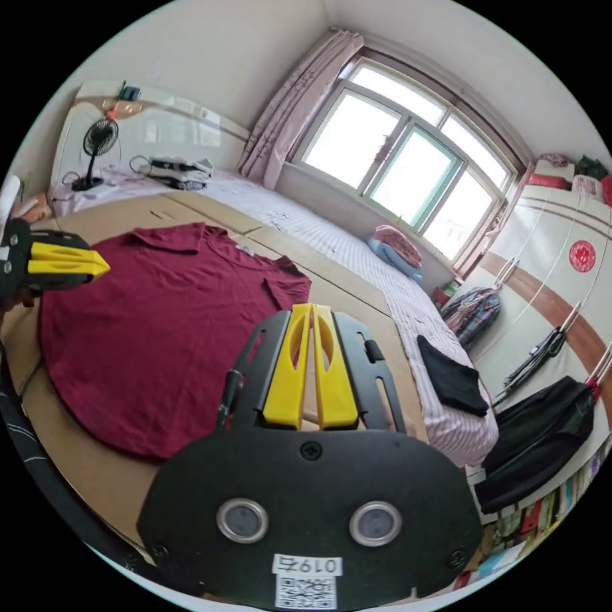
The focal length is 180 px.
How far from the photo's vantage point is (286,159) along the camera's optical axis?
11.855 feet

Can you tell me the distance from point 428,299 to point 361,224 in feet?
7.172

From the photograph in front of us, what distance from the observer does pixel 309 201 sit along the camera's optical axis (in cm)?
377.2

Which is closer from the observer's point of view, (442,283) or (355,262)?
(355,262)

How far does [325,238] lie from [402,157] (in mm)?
3383

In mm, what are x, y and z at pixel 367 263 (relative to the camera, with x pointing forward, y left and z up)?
(2353, -818, 573)

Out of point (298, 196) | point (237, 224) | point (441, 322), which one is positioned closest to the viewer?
point (237, 224)

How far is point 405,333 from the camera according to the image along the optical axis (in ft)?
4.097

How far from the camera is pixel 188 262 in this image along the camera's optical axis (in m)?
0.672

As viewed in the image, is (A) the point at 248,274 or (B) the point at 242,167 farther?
(B) the point at 242,167

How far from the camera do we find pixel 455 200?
3.215 m

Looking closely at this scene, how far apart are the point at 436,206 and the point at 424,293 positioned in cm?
251.8

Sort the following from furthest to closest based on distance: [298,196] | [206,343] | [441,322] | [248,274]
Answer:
[298,196] > [441,322] > [248,274] > [206,343]

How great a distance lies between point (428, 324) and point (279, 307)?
5.706 feet

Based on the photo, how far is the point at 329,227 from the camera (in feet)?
10.147

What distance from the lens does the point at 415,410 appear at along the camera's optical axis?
64.2 cm

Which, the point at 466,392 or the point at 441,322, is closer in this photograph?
the point at 466,392

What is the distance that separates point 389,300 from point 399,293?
52.5 centimetres

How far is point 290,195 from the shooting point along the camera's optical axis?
3778mm

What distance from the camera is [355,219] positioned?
377.1 centimetres

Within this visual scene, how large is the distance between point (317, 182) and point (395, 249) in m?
2.252

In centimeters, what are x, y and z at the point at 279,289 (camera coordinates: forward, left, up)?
(80.7, 11.7, 7.4)

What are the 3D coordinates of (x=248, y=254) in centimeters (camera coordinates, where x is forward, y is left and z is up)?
(95.9, 31.6, 27.9)
